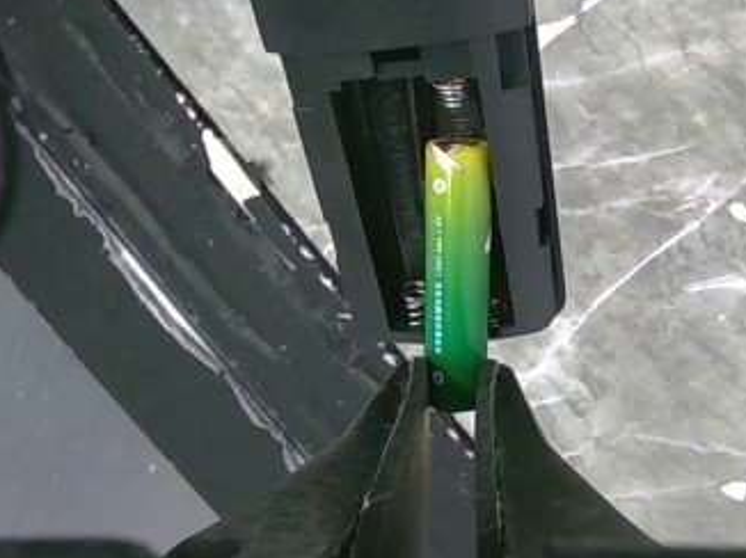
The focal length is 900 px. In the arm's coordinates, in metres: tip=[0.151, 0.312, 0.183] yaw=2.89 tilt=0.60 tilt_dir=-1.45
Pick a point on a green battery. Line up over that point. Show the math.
Green battery: at (456, 168)
Going straight down, the gripper lands at: (596, 166)
Error right in the picture ≈ 0.002 m
Error up in the picture ≈ 0.037 m
Picture right, in the arm's axes = (cos(yaw), sin(yaw)) = (cos(2.89), sin(2.89)) = (-0.969, 0.249)
Picture up, in the arm's axes = (-sin(yaw), cos(yaw)) = (-0.249, -0.969)
Move = error right × picture right + error up × picture up = 0.002 × (-0.969, 0.249) + 0.037 × (-0.249, -0.969) = (-0.011, -0.035) m
New position = tip + move = (0.151, 0.312) + (-0.011, -0.035) = (0.140, 0.277) m
Length of the move = √((-0.011)² + (-0.035)²) = 0.037 m
Lined up to begin with (within 0.02 m)? 0.037 ≥ 0.02, so no
